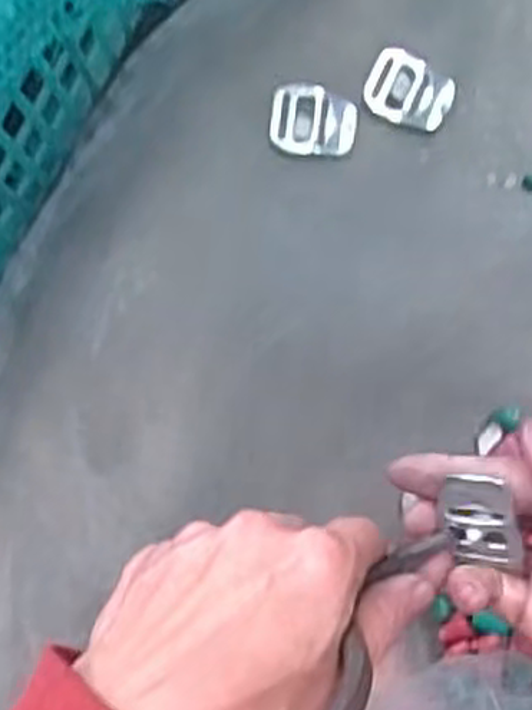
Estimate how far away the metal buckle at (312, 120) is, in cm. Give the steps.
Opposite edges: (268, 122), (357, 121)
Physical size ~ 4.1 cm
Apparent size = sqrt((357 - 268)**2 + (122 - 121)**2) = 89 px
Focal length ~ 1020 px
Depth = focal length * physical size / apparent size = 1020 * 4.1 / 89 = 47.0 cm
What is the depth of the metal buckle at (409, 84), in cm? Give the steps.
Opposite edges: (369, 71), (447, 114)
Physical size ~ 4.1 cm
Apparent size = sqrt((447 - 369)**2 + (114 - 71)**2) = 89 px
Depth = focal length * physical size / apparent size = 1020 * 4.1 / 89 = 47.0 cm
